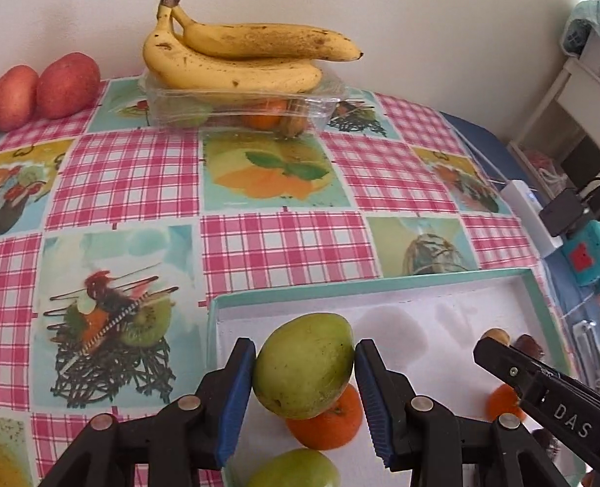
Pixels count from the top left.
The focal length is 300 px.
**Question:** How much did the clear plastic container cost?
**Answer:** Can't tell from the photo.

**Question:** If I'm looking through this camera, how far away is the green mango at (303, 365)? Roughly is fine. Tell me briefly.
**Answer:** Somewhere near 10 cm.

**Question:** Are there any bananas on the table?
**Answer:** Yes, at the back.

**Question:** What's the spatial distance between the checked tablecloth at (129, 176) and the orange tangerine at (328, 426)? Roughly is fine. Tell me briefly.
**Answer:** Around 22 cm.

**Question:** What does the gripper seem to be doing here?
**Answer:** It seems to be picking up or placing a piece of fruit over a tray.

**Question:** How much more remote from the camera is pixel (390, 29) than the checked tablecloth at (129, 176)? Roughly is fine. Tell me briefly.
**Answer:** 13 cm, approximately.

